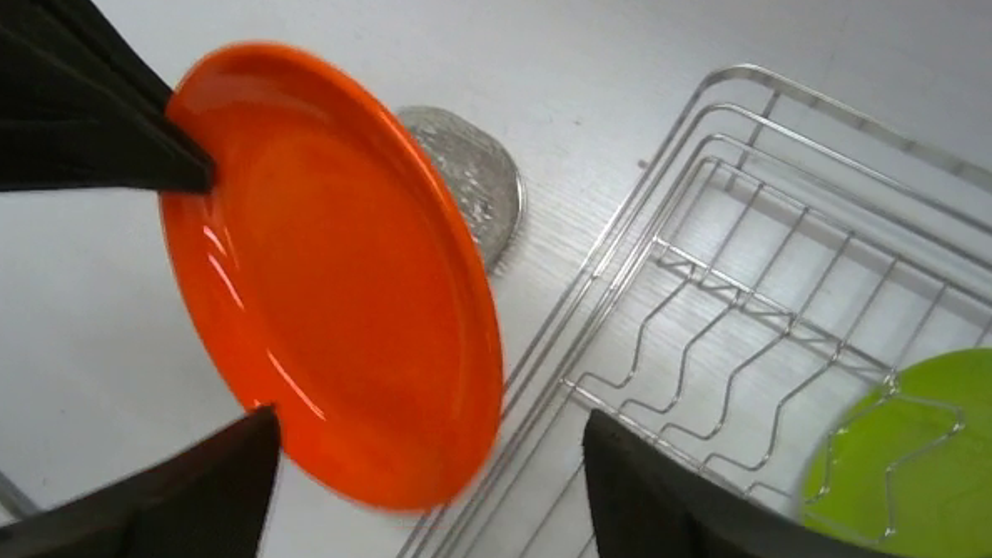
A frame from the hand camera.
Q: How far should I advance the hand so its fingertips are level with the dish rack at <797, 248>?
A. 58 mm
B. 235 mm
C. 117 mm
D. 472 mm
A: B
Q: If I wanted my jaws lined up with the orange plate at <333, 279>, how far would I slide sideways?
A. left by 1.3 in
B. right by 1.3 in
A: A
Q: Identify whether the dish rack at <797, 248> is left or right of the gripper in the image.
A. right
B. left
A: A
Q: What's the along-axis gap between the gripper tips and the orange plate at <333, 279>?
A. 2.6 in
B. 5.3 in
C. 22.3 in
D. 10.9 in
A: A
